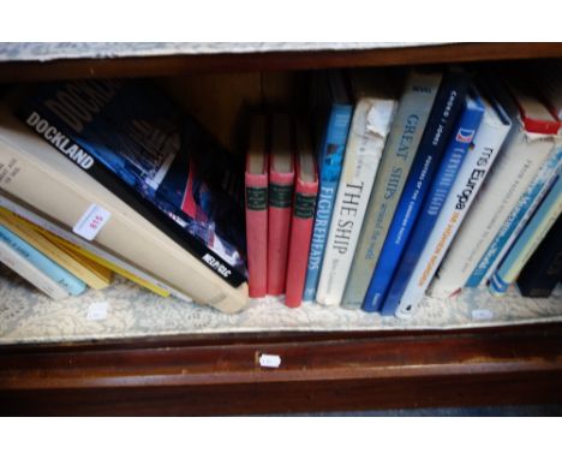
The actual distance between the red hardcover book seen at (302, 215) and the light blue book spine seen at (434, 201) is close to 13.8 cm.
From the lens, the white book seen at (354, 186) is about 51.2 cm away.
The light blue book spine seen at (434, 201) lies at roughly 52.3 cm from the camera.
The camera sees the red hardcover book seen at (302, 215) at a depth of 54.0 cm.
Along the camera's viewing axis, the blue hardcover book seen at (418, 183) is 51.1 cm out.
The distance between the lens and the black book spine seen at (132, 200) is 53.2 cm.
